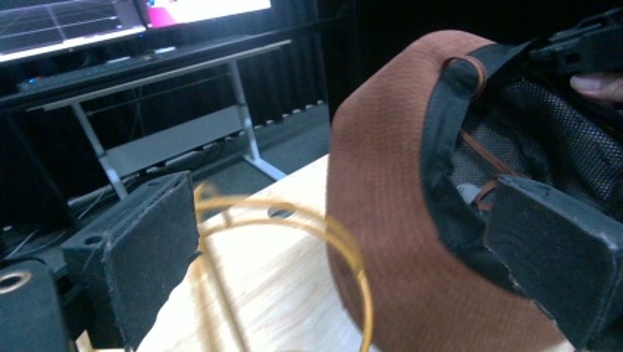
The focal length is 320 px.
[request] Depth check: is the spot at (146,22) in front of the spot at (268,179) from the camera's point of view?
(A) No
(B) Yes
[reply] B
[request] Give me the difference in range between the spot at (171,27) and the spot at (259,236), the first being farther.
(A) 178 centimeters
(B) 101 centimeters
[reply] B
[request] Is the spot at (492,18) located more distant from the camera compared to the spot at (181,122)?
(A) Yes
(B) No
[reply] B
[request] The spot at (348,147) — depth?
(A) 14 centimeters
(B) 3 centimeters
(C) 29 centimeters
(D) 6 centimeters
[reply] C
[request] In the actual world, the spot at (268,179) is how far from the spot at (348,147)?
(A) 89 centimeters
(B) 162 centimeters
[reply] B
